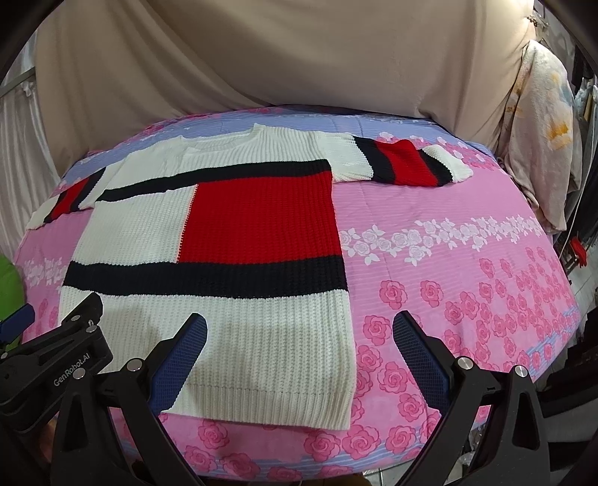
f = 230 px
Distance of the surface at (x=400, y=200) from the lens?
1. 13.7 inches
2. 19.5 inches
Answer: 1
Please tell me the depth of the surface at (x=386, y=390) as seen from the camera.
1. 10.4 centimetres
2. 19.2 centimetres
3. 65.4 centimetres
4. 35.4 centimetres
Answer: 2
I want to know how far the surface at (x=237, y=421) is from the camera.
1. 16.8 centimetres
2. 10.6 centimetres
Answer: 1
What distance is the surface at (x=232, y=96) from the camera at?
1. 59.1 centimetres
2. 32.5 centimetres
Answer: 1
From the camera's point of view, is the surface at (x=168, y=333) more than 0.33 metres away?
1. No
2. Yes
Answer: 1
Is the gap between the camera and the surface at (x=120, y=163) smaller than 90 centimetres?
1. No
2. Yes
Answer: 2
